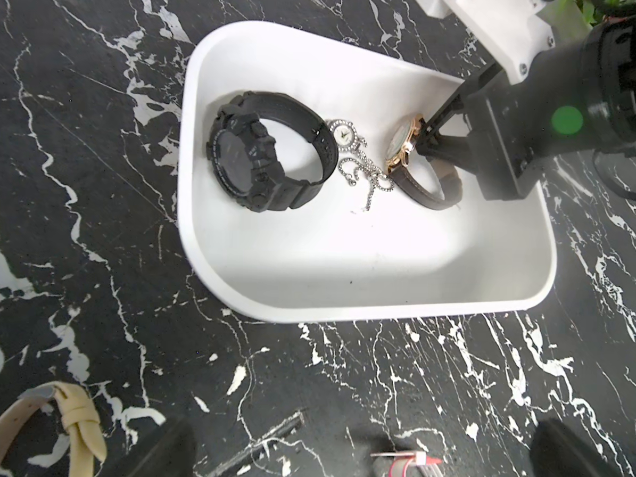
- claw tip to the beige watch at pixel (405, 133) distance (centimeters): 22
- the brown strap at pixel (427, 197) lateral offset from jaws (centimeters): 5 to the right
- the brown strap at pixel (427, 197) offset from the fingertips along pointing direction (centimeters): 20
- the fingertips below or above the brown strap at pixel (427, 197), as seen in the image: below
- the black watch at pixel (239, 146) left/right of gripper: left
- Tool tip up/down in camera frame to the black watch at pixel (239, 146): up
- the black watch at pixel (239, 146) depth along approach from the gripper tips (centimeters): 13
